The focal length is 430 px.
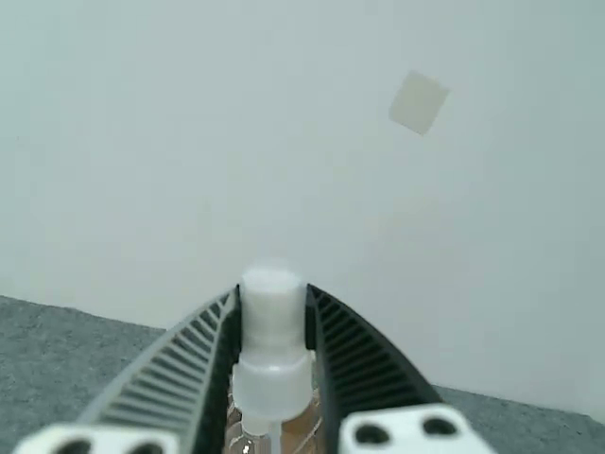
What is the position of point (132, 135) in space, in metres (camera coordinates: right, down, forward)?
(-0.192, -0.106, 0.486)

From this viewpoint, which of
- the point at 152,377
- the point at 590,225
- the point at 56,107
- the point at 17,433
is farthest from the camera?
the point at 590,225

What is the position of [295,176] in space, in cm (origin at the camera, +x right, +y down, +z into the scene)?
(-0.7, -6.5, 52.4)

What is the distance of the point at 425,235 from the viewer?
0.57 metres

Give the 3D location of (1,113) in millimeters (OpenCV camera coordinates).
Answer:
(-324, -125, 460)

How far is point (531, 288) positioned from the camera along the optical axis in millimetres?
624

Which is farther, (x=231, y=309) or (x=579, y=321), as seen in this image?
(x=579, y=321)

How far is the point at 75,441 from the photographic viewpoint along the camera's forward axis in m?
0.07

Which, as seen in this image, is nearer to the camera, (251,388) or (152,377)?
(152,377)

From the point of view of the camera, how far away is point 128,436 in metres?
0.07

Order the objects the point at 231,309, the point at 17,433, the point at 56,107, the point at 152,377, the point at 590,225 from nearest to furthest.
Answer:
the point at 152,377 → the point at 231,309 → the point at 17,433 → the point at 56,107 → the point at 590,225

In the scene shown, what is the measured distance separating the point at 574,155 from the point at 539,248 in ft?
0.43

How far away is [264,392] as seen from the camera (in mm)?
129

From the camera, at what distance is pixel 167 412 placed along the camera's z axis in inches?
3.12

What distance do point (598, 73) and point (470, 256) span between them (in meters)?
0.27

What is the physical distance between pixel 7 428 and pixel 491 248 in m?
0.58

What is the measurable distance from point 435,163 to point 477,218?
0.10 meters

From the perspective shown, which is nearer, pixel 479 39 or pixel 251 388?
pixel 251 388

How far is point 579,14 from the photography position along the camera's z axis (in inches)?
18.57

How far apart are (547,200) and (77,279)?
0.62m

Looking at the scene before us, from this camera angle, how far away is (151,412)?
3.11 inches

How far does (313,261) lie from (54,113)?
34.6 cm

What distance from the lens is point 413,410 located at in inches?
3.00
